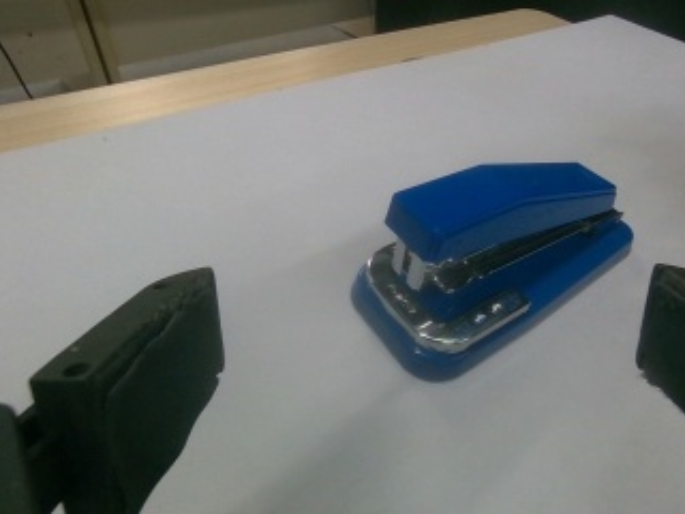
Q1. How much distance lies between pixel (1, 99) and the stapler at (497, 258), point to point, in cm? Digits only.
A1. 130.8

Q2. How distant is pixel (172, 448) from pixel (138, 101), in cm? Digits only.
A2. 31.6

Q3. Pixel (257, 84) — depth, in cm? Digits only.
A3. 36.7

